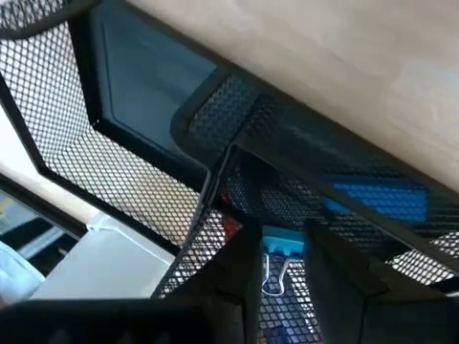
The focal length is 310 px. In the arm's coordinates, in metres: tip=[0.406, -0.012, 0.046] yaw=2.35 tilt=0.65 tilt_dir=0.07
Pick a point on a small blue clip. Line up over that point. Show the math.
Small blue clip: pixel (280, 250)
Spot straight below the gripper: (278, 229)
Offset right in the picture ≈ 0.004 m
Offset up in the picture ≈ -0.001 m
Picture right, in the arm's axes = (cos(yaw), sin(yaw)) = (cos(2.35), sin(2.35)) = (-0.703, 0.711)
Picture up, in the arm's axes = (-sin(yaw), cos(yaw)) = (-0.711, -0.703)
Move = offset right × picture right + offset up × picture up = 0.004 × (-0.703, 0.711) + (-0.001) × (-0.711, -0.703) = (-0.002, 0.004) m
Goal = tip + move = (0.406, -0.012) + (-0.002, 0.004) = (0.404, -0.008) m
Length of the move = √((-0.002)² + 0.004²) = 0.004 m
Already lined up (within 0.02 m)? 0.004 < 0.02, so yes
